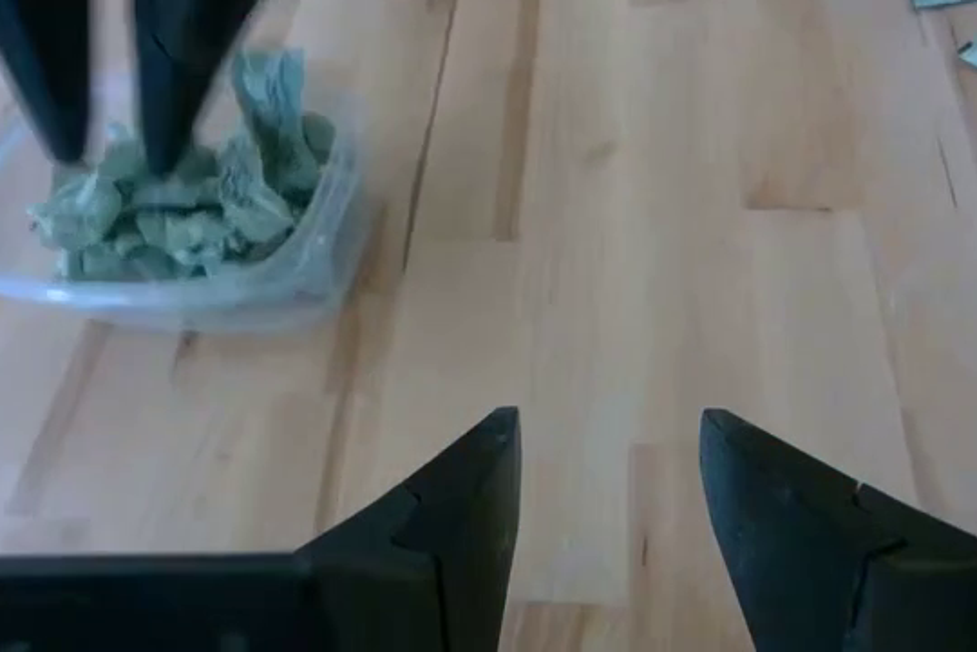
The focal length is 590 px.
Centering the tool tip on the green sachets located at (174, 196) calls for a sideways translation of 15cm to the left.
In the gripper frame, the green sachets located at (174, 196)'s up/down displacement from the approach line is 3cm up.
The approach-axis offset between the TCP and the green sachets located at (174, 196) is 12cm.
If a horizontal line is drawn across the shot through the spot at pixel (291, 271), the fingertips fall below it.
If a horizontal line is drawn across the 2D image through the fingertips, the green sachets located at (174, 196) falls above it.
